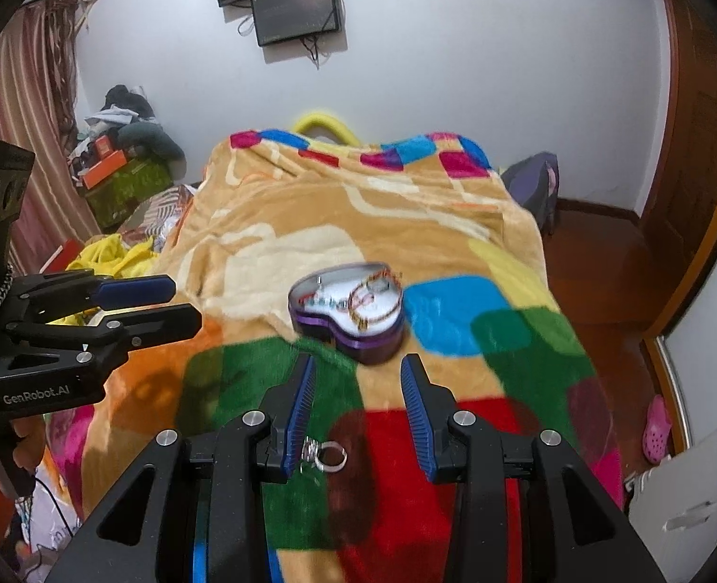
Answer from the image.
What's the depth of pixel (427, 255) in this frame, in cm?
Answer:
About 31.7 cm.
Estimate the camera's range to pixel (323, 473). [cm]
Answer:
The depth is 16.2 cm.
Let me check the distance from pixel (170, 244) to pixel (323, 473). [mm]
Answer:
Around 636 mm, point to point.
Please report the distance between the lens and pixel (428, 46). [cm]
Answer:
Roughly 95.8 cm from the viewpoint.
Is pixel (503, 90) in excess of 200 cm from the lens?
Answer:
no
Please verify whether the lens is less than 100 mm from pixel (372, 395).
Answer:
no
